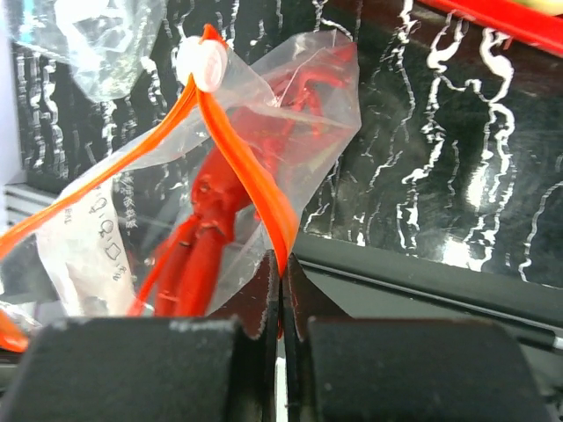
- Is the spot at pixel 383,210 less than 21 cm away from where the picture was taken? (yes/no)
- no
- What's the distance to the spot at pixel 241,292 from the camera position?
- 9.7 cm
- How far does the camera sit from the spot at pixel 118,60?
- 45.3 cm
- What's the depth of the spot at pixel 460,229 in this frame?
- 30.8 cm
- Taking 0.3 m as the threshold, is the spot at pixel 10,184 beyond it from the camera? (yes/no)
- yes
